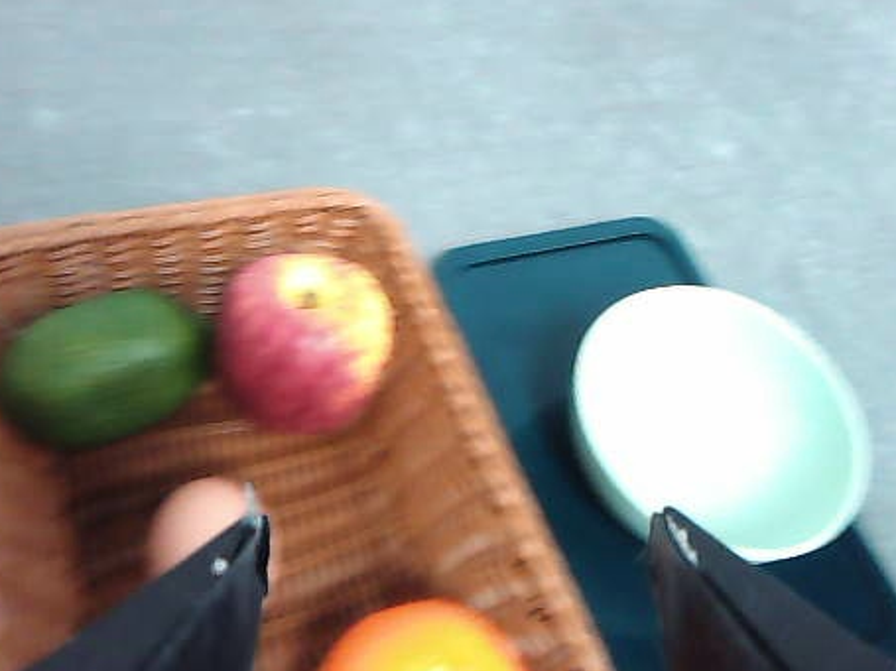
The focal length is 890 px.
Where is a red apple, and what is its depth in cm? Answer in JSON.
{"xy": [308, 339], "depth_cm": 34.9}
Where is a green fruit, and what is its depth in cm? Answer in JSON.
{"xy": [101, 365], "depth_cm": 34.1}
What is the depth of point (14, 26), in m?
0.513
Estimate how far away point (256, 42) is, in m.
0.557
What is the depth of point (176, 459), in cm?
38.0
